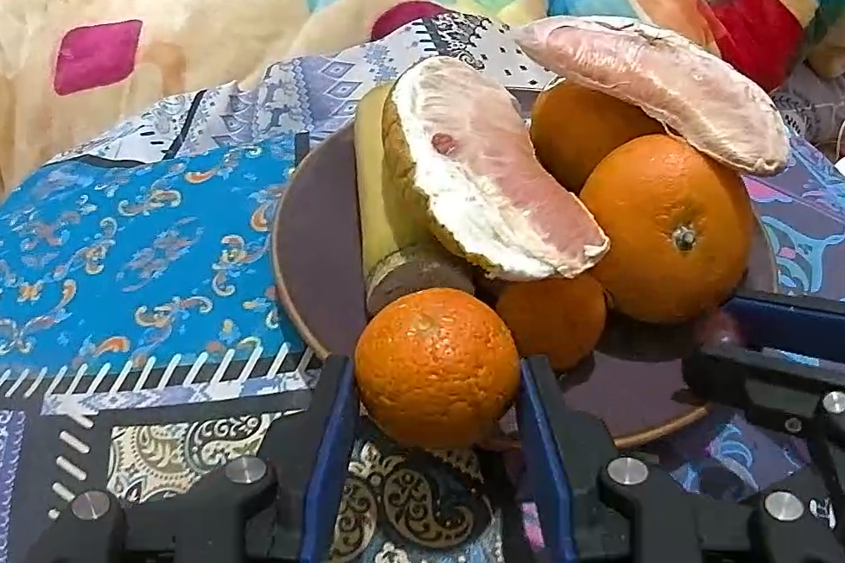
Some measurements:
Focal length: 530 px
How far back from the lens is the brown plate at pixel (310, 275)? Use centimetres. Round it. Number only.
17
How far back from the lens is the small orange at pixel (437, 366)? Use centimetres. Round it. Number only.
10
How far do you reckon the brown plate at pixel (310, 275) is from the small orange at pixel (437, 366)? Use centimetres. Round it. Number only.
8
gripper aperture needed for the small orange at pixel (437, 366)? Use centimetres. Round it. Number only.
3
